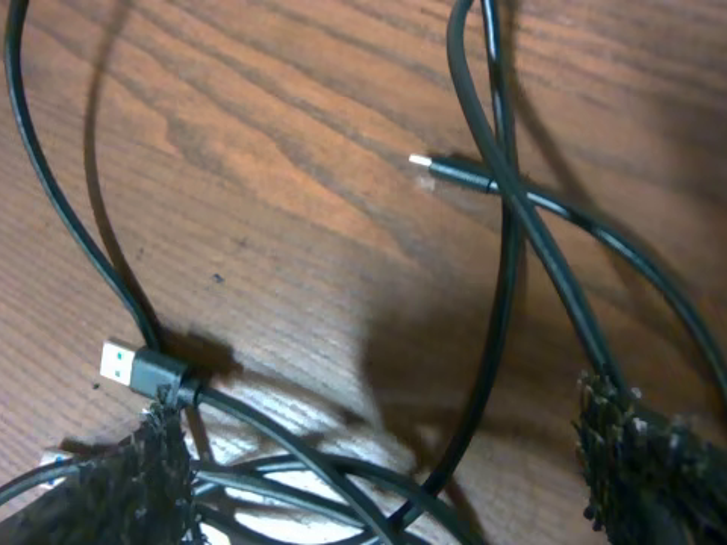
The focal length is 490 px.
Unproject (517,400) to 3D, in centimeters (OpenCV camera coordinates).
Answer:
(4.4, 3.6, 13.9)

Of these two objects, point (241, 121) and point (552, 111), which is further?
point (241, 121)

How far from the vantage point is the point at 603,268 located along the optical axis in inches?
5.52

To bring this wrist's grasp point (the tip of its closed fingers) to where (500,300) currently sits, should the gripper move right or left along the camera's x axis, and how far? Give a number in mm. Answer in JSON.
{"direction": "right", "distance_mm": 39}

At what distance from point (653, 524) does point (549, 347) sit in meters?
0.072

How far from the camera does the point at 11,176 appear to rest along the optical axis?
187 millimetres

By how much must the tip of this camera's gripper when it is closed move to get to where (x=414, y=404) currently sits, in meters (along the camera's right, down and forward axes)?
(0.014, 0.005, 0.050)

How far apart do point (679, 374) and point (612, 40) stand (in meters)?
0.102

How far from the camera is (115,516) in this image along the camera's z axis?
0.275 ft

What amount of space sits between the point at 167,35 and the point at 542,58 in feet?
0.445

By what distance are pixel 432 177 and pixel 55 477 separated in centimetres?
15.5

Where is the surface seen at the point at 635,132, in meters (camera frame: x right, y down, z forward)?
(0.081, -0.042, 0.144)

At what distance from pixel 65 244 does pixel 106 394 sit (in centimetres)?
5.7

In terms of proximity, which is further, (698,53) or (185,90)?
(185,90)

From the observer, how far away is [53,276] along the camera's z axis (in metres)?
0.176

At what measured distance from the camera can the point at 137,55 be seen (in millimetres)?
185

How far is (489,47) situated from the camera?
0.507 ft

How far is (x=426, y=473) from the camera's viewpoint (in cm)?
14.1

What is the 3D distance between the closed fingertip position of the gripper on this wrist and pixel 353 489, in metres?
0.052

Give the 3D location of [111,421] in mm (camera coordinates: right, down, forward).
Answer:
(-84, 50, 163)

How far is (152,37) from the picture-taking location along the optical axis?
185 millimetres

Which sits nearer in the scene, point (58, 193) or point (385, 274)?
point (385, 274)

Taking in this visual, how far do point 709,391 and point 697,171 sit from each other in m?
0.062

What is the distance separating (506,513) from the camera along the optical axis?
13.5 centimetres

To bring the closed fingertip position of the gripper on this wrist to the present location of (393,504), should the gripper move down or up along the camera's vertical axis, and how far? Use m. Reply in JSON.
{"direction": "down", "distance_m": 0.033}
